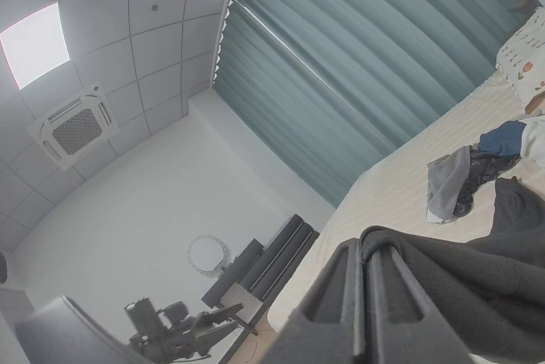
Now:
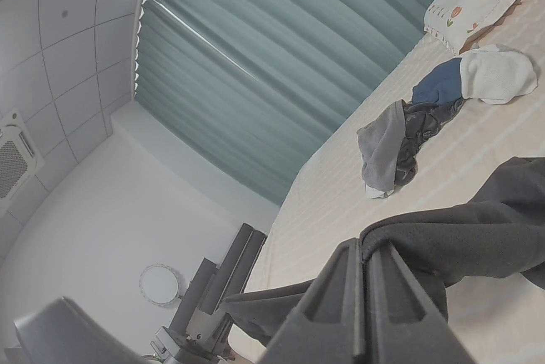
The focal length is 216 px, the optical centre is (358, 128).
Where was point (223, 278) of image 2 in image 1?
[266, 260]
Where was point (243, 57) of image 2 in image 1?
[320, 67]
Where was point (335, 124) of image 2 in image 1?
[400, 142]
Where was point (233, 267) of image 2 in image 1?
[277, 252]
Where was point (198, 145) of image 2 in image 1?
[266, 138]
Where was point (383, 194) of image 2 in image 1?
[441, 221]
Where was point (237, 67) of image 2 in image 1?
[314, 75]
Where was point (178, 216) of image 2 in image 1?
[237, 197]
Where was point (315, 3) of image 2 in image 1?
[394, 26]
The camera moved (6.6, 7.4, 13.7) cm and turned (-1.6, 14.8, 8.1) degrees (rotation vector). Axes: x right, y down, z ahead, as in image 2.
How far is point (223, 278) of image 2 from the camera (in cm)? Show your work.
In image 1: (266, 260)
Lens distortion: too large to triangulate
Depth ≈ 188.8 cm
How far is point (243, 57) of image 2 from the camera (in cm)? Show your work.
In image 1: (320, 67)
Lens distortion: too large to triangulate
Depth ≈ 174.5 cm
